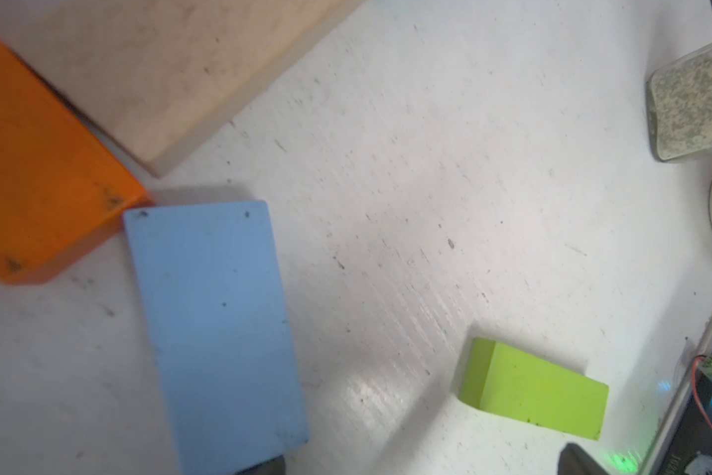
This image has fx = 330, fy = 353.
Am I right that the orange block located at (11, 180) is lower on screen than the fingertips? No.
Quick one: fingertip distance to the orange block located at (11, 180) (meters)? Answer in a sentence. Measured at the fingertips, my distance to the orange block located at (11, 180) is 0.102 m.
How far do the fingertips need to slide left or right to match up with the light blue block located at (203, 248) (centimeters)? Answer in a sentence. To line the gripper up with the light blue block located at (203, 248), it needs to move 4.6 cm left.
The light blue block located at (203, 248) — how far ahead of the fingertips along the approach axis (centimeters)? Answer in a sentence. The axial distance from the jaws to the light blue block located at (203, 248) is 0.7 cm.
